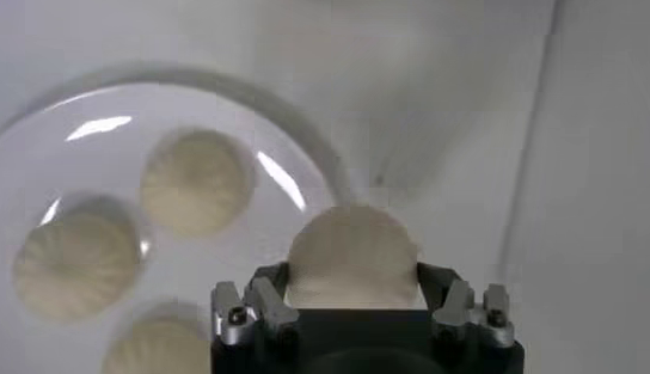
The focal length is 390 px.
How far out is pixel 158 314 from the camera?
1.170ft

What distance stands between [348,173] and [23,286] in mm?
296

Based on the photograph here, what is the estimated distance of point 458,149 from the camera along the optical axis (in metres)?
0.421

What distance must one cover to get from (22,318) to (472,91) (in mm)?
476

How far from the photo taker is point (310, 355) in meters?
0.140

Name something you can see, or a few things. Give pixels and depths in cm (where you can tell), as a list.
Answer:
- plate (32, 155): 32.1 cm
- held baozi (351, 257)

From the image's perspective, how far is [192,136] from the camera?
35.0 centimetres

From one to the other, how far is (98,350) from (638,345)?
414mm

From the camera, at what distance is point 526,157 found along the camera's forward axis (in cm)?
43.3

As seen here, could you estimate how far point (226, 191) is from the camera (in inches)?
14.28

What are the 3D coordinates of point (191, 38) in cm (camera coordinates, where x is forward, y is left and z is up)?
(36.0, 12.3, 13.7)

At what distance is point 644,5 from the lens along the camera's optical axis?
0.324m

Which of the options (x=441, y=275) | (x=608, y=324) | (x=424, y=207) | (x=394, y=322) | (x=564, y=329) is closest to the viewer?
(x=394, y=322)

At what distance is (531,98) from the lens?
439 millimetres

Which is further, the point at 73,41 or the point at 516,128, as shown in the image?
the point at 516,128

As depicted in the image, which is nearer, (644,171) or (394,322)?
(394,322)

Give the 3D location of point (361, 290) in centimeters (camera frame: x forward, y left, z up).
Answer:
(22.1, -2.1, -5.9)

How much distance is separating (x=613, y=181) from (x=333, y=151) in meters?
0.240
